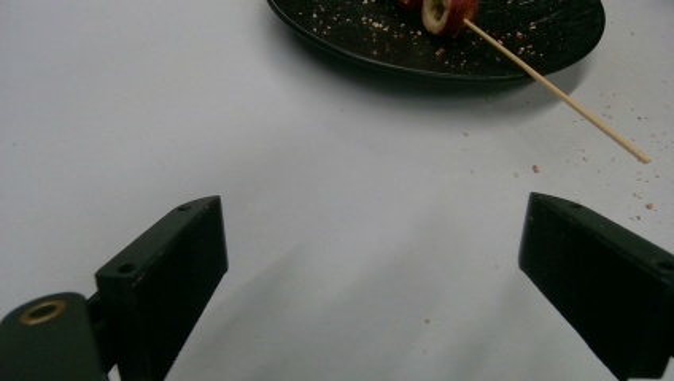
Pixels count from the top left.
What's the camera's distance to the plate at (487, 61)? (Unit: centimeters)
17.6

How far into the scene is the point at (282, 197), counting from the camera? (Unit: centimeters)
14.1

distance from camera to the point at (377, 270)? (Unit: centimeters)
12.4

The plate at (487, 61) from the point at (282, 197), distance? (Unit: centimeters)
12.7

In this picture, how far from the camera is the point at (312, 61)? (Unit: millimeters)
198

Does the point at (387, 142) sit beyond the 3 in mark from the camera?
Yes.

